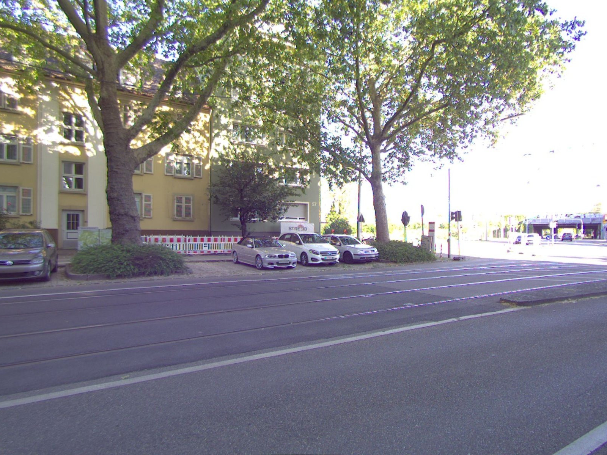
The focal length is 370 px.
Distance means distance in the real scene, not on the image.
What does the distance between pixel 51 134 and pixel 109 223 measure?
1262 cm

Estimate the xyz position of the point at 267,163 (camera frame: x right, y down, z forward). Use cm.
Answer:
(-289, -501, 3026)

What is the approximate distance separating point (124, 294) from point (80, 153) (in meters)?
19.3

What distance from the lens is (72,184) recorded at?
76.7 ft

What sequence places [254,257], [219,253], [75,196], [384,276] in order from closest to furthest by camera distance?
[384,276] < [254,257] < [219,253] < [75,196]

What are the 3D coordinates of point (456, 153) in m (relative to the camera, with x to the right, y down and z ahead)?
(10.75, -4.98, 26.29)

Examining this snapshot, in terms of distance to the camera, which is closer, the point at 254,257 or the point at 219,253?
the point at 254,257

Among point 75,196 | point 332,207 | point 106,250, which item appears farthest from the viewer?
point 332,207

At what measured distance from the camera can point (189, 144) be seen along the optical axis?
27.3 m

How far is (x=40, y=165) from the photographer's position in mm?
22241

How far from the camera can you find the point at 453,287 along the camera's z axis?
958cm

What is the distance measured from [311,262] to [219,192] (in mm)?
12479

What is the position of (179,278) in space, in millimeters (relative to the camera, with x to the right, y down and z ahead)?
(-3729, 1494, 11235)

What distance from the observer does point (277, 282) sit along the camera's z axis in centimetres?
1014

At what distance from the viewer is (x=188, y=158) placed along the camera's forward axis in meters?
27.4

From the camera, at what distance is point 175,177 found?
1052 inches

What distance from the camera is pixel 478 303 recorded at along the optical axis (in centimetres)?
745

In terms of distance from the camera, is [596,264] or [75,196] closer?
[596,264]

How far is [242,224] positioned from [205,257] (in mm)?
8431

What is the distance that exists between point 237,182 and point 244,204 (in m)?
1.48

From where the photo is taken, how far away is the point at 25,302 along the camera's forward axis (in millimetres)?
7306

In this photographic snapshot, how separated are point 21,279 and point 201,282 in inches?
232

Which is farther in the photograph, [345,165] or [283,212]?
[283,212]
